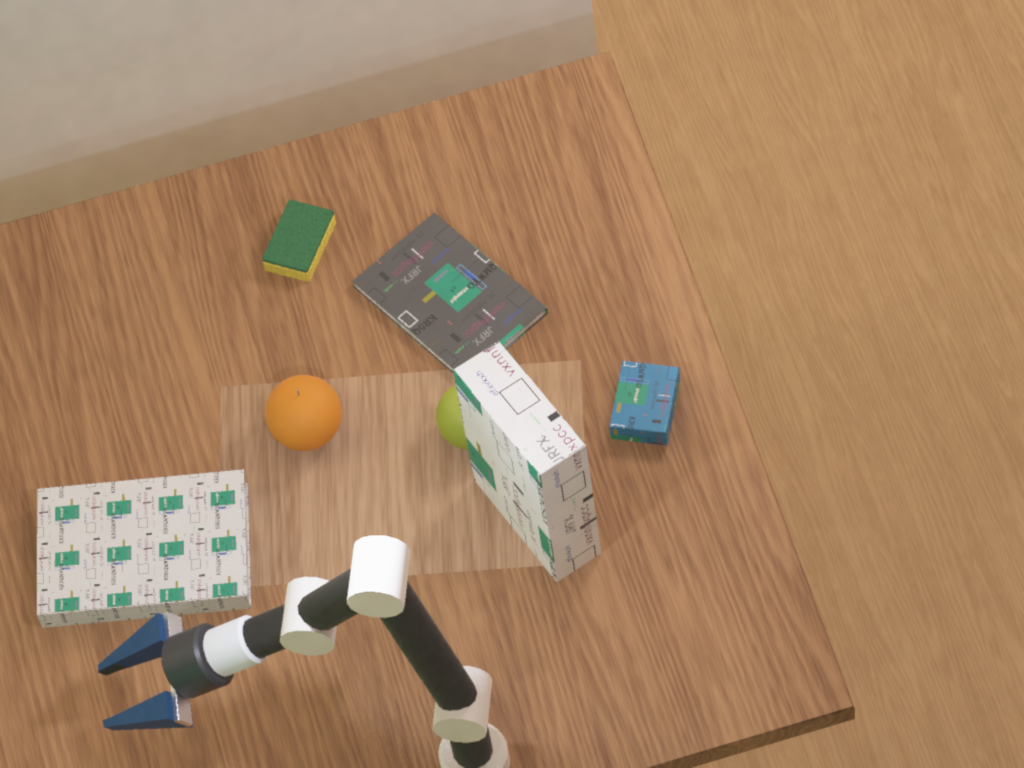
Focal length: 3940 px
Question: Calculate the distance from the spot at 203,606 to the book at 143,548.
Answer: 0.09 metres.

Question: Give me the depth of the sponge at 299,240.
Answer: 4.45 metres.

Question: Tell me how far into the scene the box at 644,403 sits, measured from the camera.
Answer: 4.30 metres.

Question: How far away does the book at 143,548 sit from the point where this was shot?
Answer: 4.26 metres.

Question: Camera distance of the spot at 109,591?
Answer: 4.24 metres.

